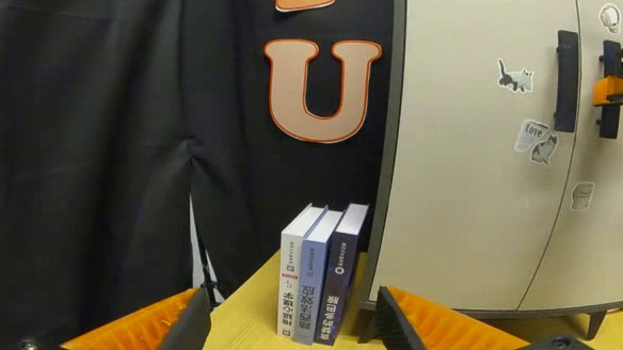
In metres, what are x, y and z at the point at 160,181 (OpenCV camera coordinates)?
(-0.454, 0.035, 0.962)

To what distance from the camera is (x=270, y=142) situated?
3.307 feet

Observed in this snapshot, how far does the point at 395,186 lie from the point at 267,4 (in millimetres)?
776

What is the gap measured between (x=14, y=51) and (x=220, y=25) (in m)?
0.65

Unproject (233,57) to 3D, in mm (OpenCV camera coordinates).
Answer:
(-246, -415, 987)

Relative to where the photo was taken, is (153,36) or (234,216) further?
(234,216)

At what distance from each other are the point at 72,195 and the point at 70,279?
24.4 centimetres

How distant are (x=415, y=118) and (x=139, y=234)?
845mm

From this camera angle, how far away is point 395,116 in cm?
44.1

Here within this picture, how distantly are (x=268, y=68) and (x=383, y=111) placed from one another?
14.41 inches

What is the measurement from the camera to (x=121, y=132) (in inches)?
31.71

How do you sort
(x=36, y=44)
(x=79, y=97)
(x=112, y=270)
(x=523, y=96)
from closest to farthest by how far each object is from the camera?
(x=523, y=96) → (x=36, y=44) → (x=79, y=97) → (x=112, y=270)

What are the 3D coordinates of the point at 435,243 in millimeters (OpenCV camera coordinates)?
(179, 117, 465)

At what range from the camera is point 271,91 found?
95.8 cm

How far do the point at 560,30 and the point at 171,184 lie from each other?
3.443 ft

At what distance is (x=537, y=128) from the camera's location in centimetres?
38.3

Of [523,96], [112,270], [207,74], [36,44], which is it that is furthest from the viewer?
[207,74]

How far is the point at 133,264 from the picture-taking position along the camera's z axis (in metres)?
0.88

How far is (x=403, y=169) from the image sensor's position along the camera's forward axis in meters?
0.45

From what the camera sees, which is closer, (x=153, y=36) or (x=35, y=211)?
(x=35, y=211)

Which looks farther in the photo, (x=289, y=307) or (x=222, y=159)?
(x=222, y=159)

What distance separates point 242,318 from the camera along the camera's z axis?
62.2 cm

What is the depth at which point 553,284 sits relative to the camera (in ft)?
1.38
